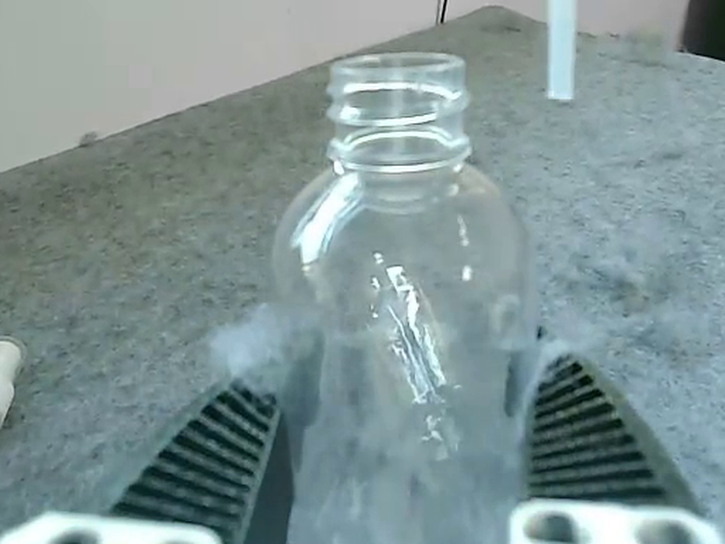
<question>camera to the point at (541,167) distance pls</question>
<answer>424 mm</answer>
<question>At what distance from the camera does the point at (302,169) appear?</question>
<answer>433 mm</answer>
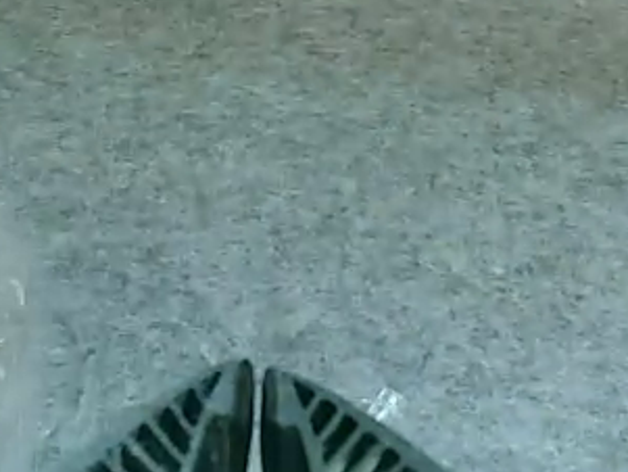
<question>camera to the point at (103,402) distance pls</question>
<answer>235 mm</answer>
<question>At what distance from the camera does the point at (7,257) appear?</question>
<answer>265 mm</answer>
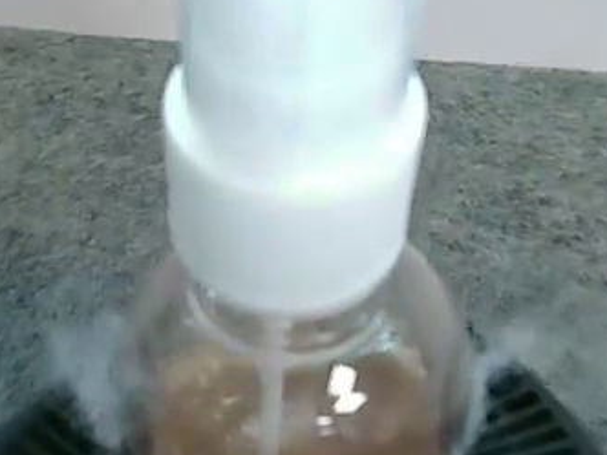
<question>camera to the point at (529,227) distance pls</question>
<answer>220 mm</answer>
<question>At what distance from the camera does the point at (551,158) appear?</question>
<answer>236 mm</answer>
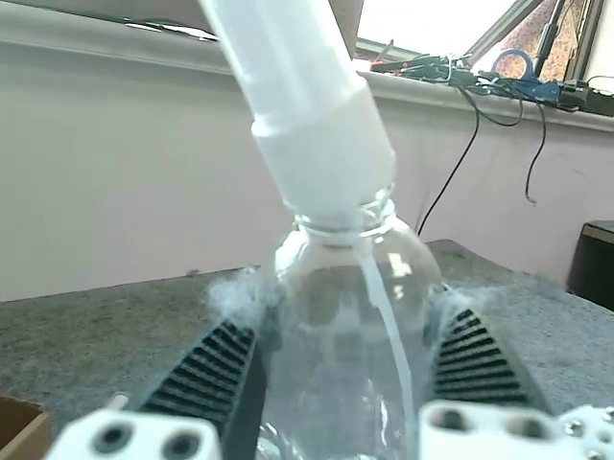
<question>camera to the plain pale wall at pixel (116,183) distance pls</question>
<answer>426 mm</answer>
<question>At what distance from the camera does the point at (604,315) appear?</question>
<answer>550 mm</answer>
